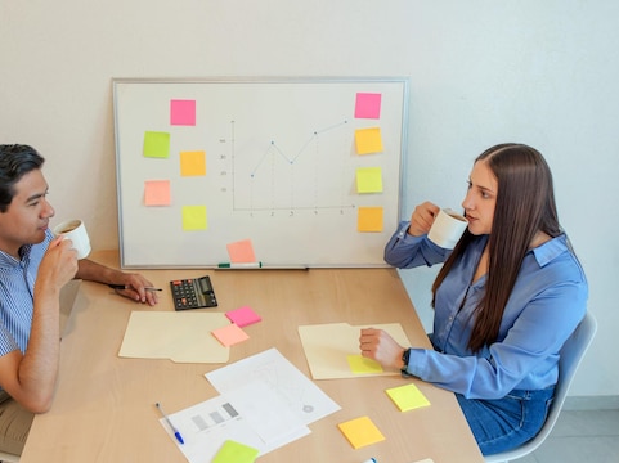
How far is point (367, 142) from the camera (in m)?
2.03
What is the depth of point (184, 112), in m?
2.00
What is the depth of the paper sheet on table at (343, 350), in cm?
166.9
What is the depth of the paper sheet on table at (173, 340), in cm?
169.9
